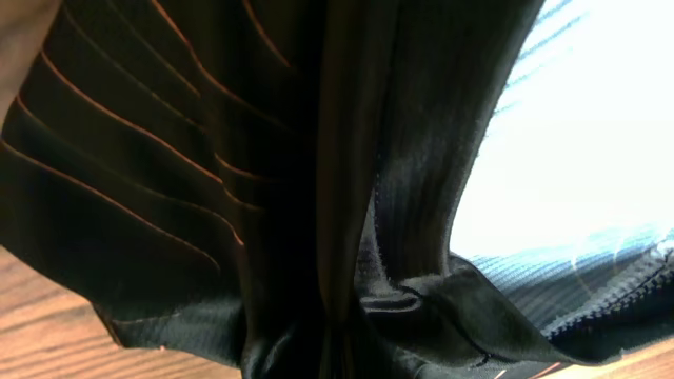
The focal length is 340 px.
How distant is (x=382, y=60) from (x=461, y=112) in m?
0.03

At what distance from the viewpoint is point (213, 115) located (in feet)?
0.24

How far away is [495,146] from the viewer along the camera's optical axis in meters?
0.10

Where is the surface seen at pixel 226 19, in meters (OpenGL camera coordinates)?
(-0.021, 0.033, -0.065)

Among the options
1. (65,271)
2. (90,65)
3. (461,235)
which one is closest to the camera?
(90,65)

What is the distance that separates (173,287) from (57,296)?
39mm

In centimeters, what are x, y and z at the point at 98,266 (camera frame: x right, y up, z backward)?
(-6.4, -2.0, -9.1)

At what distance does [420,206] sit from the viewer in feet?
0.31

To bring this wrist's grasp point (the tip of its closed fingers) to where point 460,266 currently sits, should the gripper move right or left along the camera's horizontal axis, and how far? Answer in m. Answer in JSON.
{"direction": "right", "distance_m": 0.045}

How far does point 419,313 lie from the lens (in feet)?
0.41

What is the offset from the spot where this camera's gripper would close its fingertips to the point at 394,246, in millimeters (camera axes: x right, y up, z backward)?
(18, 17, -6)

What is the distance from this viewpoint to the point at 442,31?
0.227ft

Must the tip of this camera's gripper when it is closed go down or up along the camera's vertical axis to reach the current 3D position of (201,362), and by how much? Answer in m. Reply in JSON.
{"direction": "down", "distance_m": 0.033}

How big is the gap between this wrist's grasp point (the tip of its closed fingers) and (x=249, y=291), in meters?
0.03

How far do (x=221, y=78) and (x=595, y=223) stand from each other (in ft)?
0.45

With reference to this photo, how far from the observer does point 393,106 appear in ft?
0.25

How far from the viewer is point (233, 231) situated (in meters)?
0.09

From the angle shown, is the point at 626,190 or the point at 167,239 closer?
the point at 167,239

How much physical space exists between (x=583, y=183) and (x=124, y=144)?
0.13 meters

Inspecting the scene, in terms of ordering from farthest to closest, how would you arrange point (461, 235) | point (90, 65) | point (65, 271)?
point (461, 235)
point (65, 271)
point (90, 65)

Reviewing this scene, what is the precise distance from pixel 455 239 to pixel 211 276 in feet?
0.26

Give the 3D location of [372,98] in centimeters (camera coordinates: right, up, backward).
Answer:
(0.7, 1.9, -7.2)

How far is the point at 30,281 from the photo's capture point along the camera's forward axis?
9.8cm

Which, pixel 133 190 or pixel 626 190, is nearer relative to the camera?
pixel 133 190

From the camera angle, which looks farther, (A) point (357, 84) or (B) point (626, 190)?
(B) point (626, 190)

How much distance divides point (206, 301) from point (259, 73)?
68mm

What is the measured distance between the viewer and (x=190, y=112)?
2.90 inches
